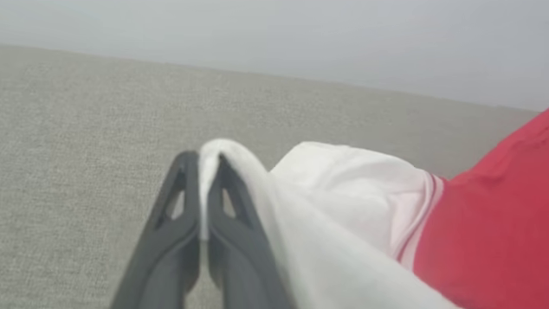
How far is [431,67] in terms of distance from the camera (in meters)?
0.71

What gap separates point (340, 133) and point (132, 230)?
0.686ft

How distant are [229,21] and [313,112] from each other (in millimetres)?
279

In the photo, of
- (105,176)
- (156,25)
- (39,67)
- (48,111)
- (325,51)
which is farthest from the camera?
(325,51)

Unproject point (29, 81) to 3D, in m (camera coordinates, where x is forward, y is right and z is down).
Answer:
(0.363, -0.225, -0.067)

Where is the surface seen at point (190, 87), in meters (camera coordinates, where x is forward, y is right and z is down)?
(0.409, -0.082, -0.066)

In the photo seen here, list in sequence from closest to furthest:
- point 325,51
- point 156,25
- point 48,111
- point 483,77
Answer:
point 48,111 → point 156,25 → point 325,51 → point 483,77

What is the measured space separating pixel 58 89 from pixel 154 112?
0.308 feet

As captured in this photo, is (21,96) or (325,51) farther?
(325,51)

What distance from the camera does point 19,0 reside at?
1.820 feet

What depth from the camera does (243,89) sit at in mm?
426

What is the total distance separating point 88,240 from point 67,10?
0.47 meters

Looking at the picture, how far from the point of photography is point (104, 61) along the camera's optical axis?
43.2 cm

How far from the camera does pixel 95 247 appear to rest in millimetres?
234

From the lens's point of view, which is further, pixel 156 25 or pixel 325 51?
pixel 325 51

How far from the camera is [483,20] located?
2.215 feet

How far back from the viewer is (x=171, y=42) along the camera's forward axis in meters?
0.62

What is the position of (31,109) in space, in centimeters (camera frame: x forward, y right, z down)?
(32.2, -19.7, -3.6)

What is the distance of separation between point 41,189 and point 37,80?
0.16m

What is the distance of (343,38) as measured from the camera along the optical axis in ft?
2.16

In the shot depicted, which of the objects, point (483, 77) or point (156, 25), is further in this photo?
point (483, 77)

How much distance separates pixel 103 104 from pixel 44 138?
6.7 centimetres

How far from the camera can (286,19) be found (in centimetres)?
62.7
